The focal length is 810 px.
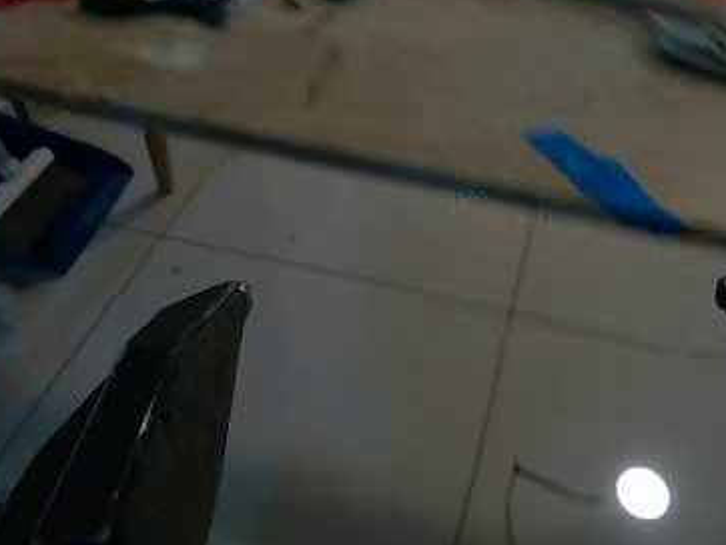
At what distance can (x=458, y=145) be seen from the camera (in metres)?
0.296

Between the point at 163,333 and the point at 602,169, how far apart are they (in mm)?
227

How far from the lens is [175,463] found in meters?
0.085

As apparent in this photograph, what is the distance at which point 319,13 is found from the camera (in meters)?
0.355

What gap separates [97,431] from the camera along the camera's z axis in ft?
0.260

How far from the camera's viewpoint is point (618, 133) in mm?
299

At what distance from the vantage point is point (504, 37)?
1.128 feet

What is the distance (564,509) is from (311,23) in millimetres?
736

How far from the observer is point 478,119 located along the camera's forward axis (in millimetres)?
305

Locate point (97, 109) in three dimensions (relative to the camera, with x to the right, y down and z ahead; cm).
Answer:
(-10.6, -6.6, 32.8)

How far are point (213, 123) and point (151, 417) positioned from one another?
240 millimetres

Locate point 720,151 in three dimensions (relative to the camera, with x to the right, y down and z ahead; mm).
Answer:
(133, -45, 291)

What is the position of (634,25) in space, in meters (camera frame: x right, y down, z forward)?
(0.123, -0.112, 0.350)

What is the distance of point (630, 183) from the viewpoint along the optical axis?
282mm

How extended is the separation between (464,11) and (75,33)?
0.563 feet

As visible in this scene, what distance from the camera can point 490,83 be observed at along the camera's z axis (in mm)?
321
